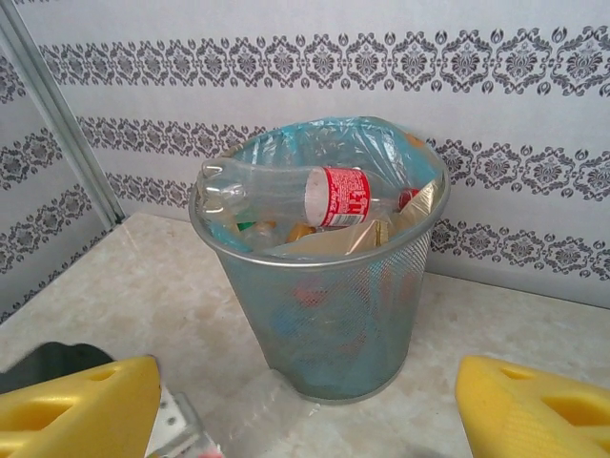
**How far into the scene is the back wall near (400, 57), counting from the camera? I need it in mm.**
464 millimetres

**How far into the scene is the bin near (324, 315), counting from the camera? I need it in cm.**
35.0 centimetres

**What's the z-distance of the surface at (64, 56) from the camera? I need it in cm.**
67.3 centimetres

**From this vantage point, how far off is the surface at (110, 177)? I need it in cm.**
85.2 centimetres

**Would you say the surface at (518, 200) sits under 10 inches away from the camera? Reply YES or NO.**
NO

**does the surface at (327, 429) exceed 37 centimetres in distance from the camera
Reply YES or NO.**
YES

